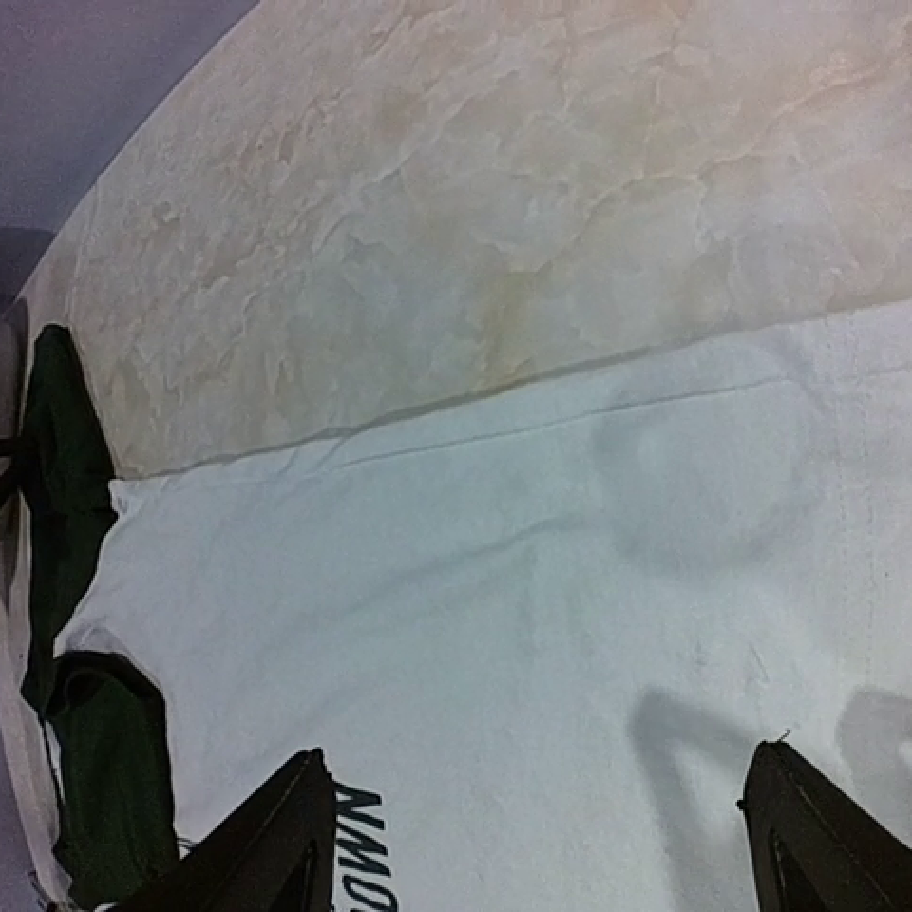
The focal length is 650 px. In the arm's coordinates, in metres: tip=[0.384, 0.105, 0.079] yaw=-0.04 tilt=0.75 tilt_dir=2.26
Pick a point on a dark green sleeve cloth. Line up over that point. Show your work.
Dark green sleeve cloth: at (105, 713)
Spot straight below the gripper: (688, 684)
Gap right in the image ≈ -0.346 m
Gap up in the image ≈ -0.077 m
Image right, in the arm's axes = (cos(yaw), sin(yaw)) = (cos(-0.04), sin(-0.04)) = (0.999, -0.040)
Image up, in the arm's axes = (-sin(yaw), cos(yaw)) = (0.040, 0.999)
Move = gap right * image right + gap up * image up = -0.346 * (0.999, -0.040) + (-0.077) * (0.040, 0.999) = (-0.349, -0.063) m
Target = tip + move = (0.384, 0.105) + (-0.349, -0.063) = (0.035, 0.042) m
Length of the move = sqrt((-0.349)^2 + (-0.063)^2) = 0.355 m
Lined up before the move (within 0.02 m)? 0.355 >= 0.02, so no
